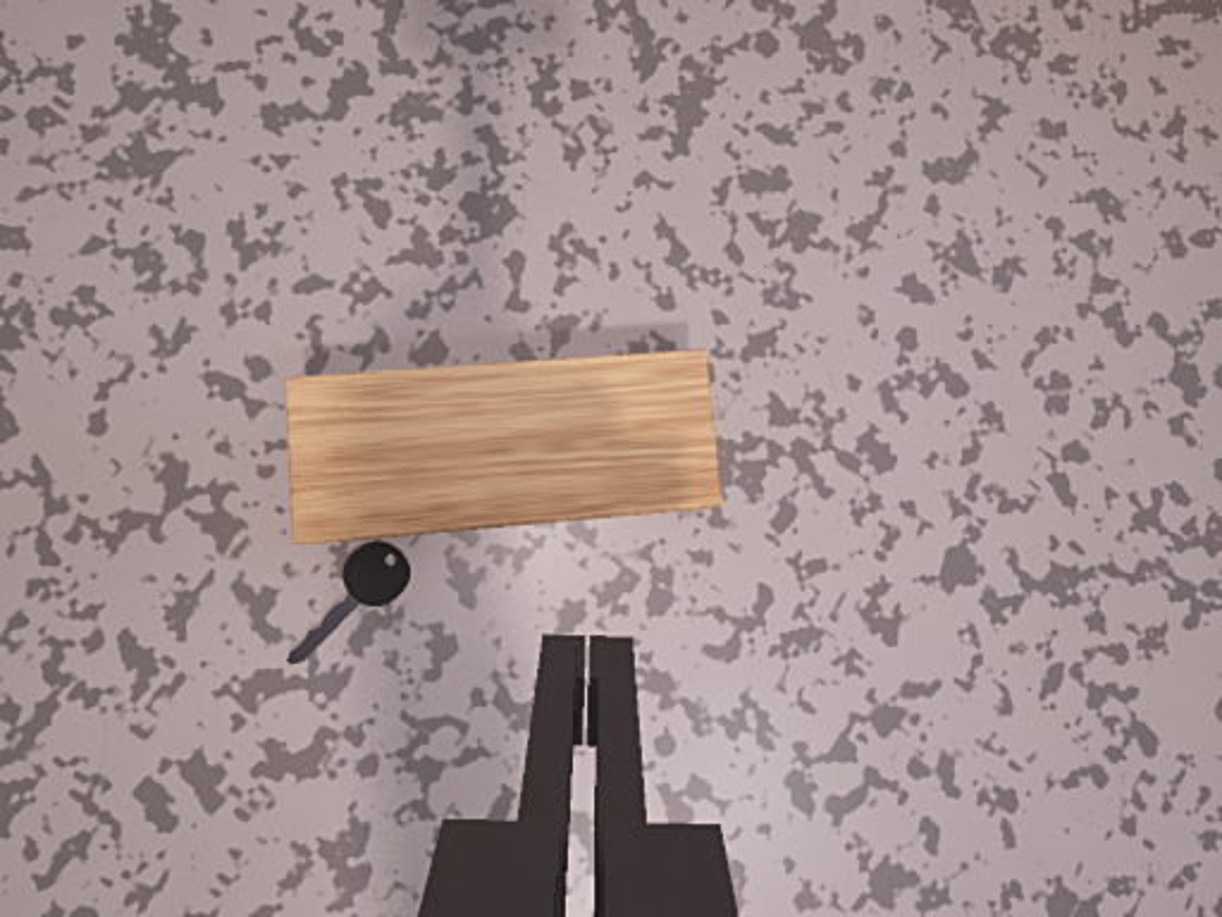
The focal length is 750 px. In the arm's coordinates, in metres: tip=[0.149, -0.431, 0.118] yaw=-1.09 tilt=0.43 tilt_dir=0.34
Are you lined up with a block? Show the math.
Block: pixel (500, 445)
Spot straight below the gripper: (572, 626)
Offset right in the picture ≈ -0.028 m
Offset up in the picture ≈ 0.062 m
Picture right, in the arm's axes = (cos(yaw), sin(yaw)) = (cos(-1.09), sin(-1.09)) = (0.462, -0.887)
Picture up, in the arm's axes = (-sin(yaw), cos(yaw)) = (0.887, 0.462)
Move = offset right × picture right + offset up × picture up = -0.028 × (0.462, -0.887) + 0.062 × (0.887, 0.462) = (0.042, 0.053) m
Target = tip + move = (0.149, -0.431) + (0.042, 0.053) = (0.191, -0.378) m
Distance to move = √(0.042² + 0.053²) = 0.068 m
Lined up (within 0.02 m)? 0.068 ≥ 0.02, so no
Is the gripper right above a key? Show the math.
Key: pixel (363, 588)
Spot straight below the gripper: (572, 626)
Offset right in the picture ≈ -0.074 m
Offset up in the picture ≈ 0.012 m
Picture right, in the arm's axes = (cos(yaw), sin(yaw)) = (cos(-1.09), sin(-1.09)) = (0.462, -0.887)
Picture up, in the arm's axes = (-sin(yaw), cos(yaw)) = (0.887, 0.462)
Move = offset right × picture right + offset up × picture up = -0.074 × (0.462, -0.887) + 0.012 × (0.887, 0.462) = (-0.024, 0.071) m
Target = tip + move = (0.149, -0.431) + (-0.024, 0.071) = (0.125, -0.360) m
Distance to move = √((-0.024)² + 0.071²) = 0.075 m
Lined up (within 0.02 m)? 0.075 ≥ 0.02, so no
